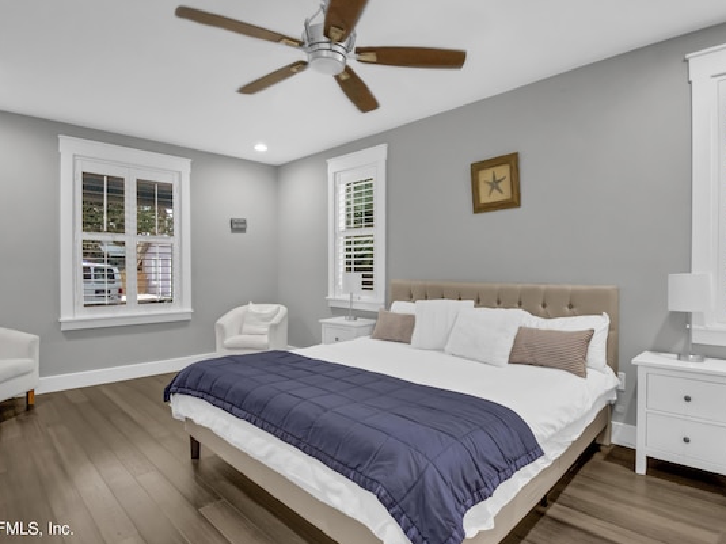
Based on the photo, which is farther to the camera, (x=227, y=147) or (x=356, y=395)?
(x=227, y=147)

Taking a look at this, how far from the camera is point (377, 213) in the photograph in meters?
4.72

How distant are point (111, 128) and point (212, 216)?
147 cm

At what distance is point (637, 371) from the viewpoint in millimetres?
2886

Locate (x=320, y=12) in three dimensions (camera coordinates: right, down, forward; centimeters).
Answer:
(-24, -146, 234)

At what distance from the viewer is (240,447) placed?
2.16 meters

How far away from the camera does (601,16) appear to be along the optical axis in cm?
257

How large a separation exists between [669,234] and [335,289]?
3.44m

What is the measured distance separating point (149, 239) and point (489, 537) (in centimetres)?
460

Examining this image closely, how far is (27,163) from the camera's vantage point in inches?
160

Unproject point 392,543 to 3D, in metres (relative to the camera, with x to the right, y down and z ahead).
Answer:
(0.10, 0.93, 1.46)

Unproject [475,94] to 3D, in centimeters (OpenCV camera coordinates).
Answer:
(99, -156, 369)

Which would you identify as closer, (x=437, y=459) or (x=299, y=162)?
(x=437, y=459)

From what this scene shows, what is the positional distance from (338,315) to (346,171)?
1774 mm

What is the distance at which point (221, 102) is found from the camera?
376 centimetres

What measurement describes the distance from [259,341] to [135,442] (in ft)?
5.81

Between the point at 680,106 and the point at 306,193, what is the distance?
404cm

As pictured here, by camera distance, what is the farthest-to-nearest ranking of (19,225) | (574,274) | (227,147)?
(227,147), (19,225), (574,274)

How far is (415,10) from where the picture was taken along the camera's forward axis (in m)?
2.44

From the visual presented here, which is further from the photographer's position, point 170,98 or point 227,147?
point 227,147

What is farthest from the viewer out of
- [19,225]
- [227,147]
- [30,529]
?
[227,147]

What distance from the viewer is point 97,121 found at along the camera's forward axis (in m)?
4.22

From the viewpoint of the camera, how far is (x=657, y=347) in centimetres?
294
